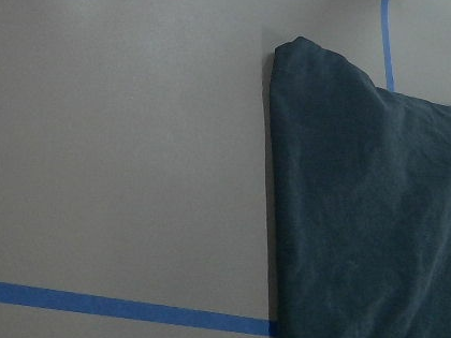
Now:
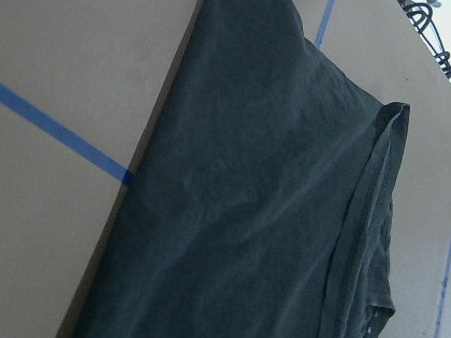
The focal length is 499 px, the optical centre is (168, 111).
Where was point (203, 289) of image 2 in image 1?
out of view
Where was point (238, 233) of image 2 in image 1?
[398, 328]
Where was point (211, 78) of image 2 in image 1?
[308, 185]
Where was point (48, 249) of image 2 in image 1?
out of view
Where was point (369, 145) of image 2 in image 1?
out of view
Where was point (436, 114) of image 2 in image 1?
out of view
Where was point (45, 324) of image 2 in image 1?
out of view
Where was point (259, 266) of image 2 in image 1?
out of view
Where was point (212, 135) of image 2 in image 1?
[333, 242]
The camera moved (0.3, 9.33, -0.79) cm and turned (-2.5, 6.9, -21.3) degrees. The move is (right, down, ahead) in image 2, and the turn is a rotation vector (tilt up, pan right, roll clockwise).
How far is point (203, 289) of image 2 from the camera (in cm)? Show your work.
Same point in image 1: out of view, so can't triangulate
Depth by eye ≈ 38.0 cm
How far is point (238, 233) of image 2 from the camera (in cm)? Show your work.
Same point in image 1: (398, 328)
Lens distortion: small
Without the rotation = (398, 328) rotated by (2.5, -6.9, 21.3) degrees = (243, 350)
Parallax in y = 350 - 233 = 117 px
Pixels from centre = 350 - 111 = 239 px
Depth = (focal length * move down - pixels from centre * move ahead) / parallax = (499 * 9.33 - 239 * (-0.79)) / 117 = (4655.67 - (-188.81)) / 117 = 4844.48 / 117 = 41.4 cm
